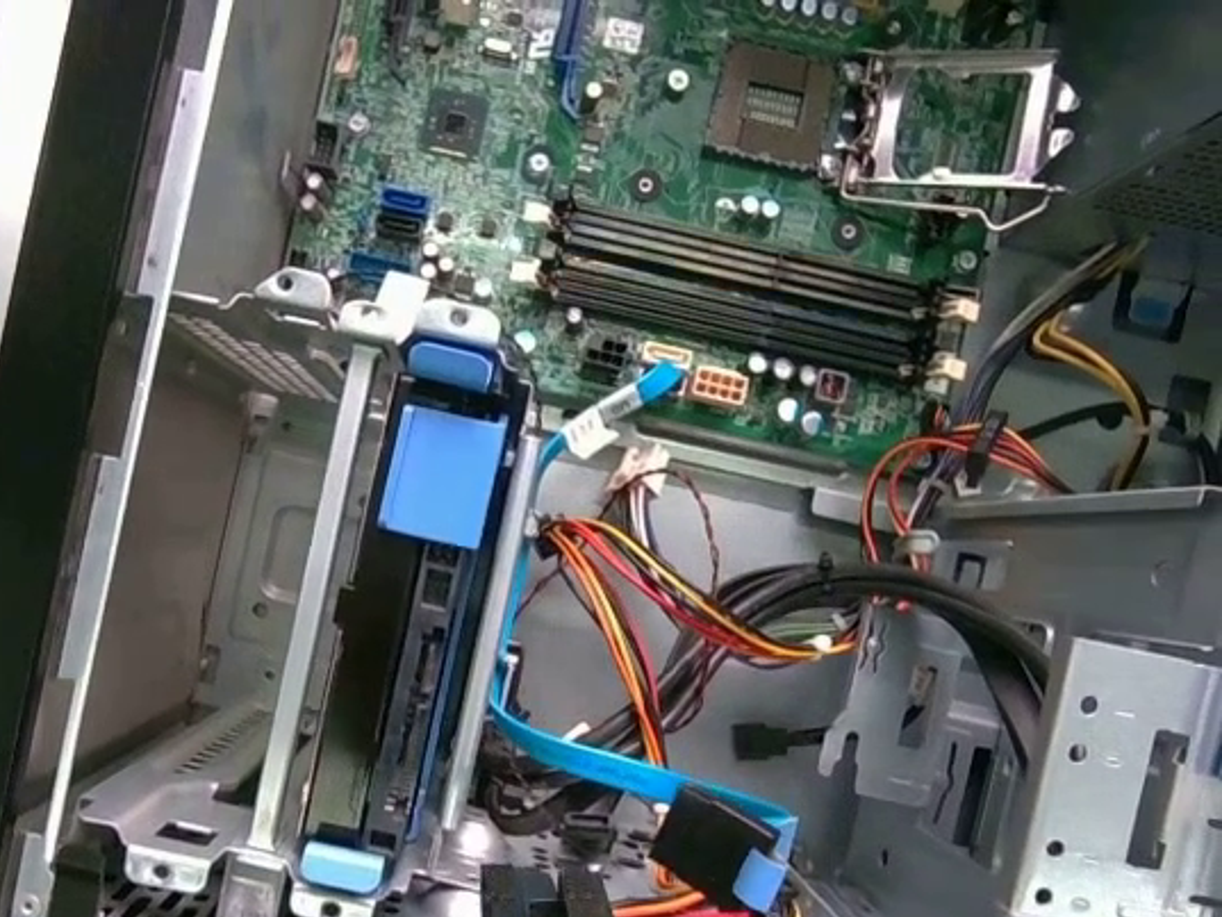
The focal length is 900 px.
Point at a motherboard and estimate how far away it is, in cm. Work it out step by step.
Location: (613, 171)
Opposite edges: (292, 233), (986, 233)
Size in the image = 986 − 292 = 694 px
Physical size ≈ 24.8 cm
Depth = focal length × physical size / size in the image = 900 × 24.8 / 694 = 32.2 cm
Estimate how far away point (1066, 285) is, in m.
0.310
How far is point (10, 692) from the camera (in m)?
0.168
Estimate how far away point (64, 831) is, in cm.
17.8
